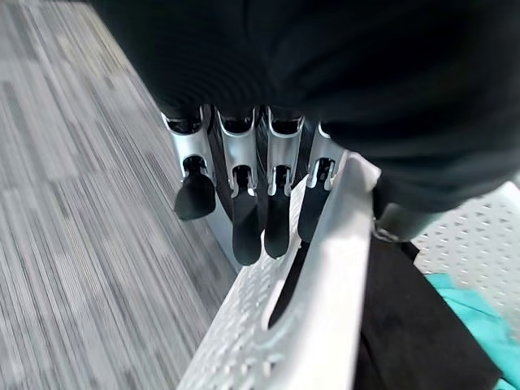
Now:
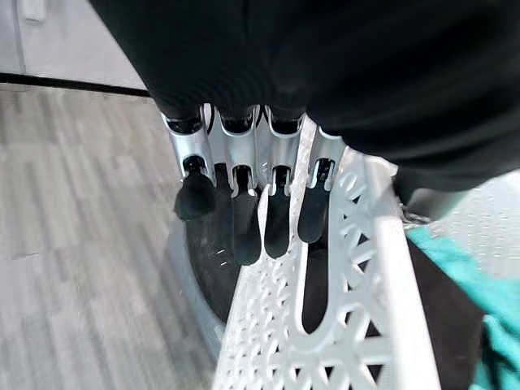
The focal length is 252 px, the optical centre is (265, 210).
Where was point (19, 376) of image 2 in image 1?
[18, 331]
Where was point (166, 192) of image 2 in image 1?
hidden
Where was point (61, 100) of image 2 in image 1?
[38, 11]
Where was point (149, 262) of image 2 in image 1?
[167, 195]
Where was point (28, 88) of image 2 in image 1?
out of view
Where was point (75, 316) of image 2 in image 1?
[83, 258]
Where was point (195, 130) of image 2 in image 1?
on the gripper
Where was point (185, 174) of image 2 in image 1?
on the gripper
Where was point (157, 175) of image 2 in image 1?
hidden
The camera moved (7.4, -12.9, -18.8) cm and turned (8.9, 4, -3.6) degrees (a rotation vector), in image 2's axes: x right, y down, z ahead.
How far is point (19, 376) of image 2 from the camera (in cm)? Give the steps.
In image 1: (18, 331)
Lens distortion: too large to triangulate
Depth ≈ 58.0 cm
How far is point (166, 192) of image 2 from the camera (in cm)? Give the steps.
In image 1: hidden, so can't triangulate
Depth ≈ 106.9 cm
